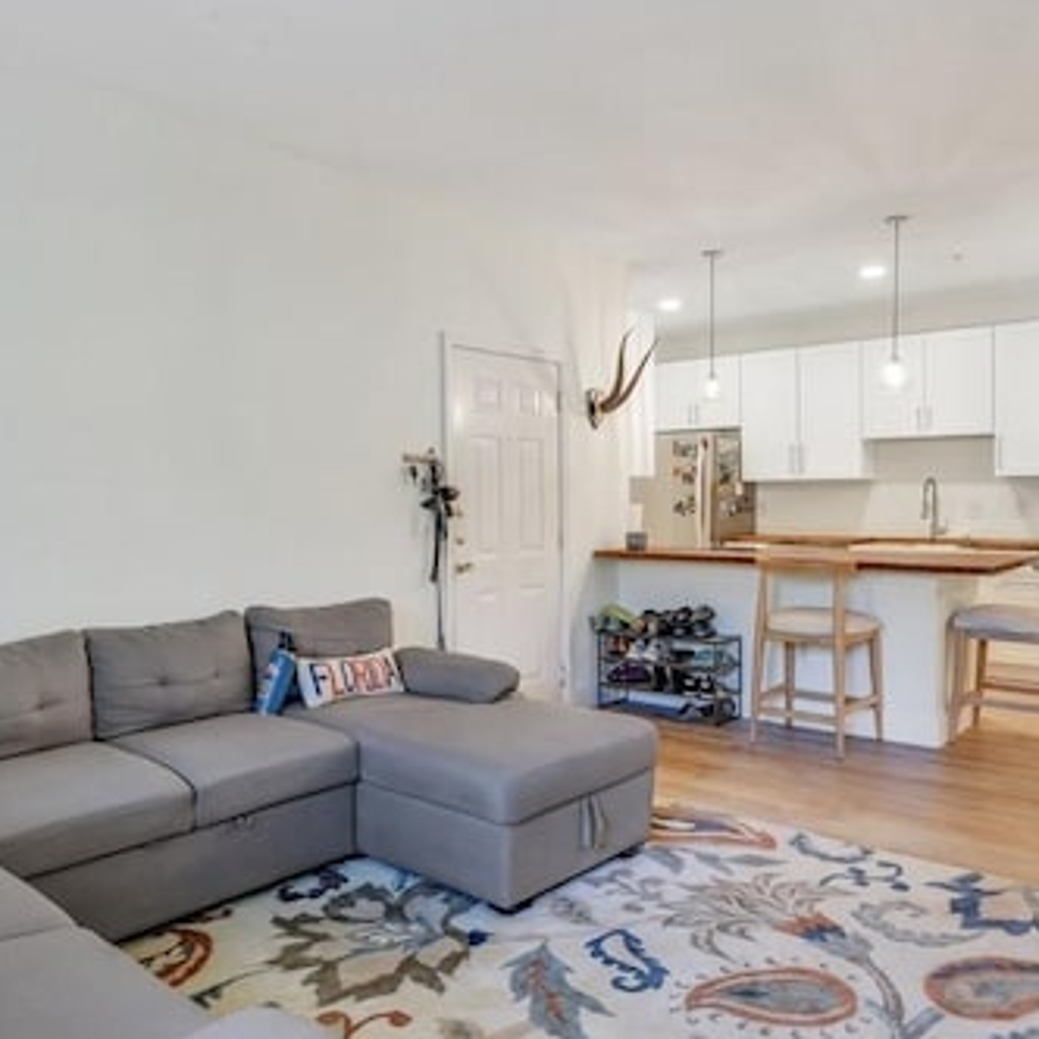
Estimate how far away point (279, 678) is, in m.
3.499
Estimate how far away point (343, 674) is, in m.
3.598
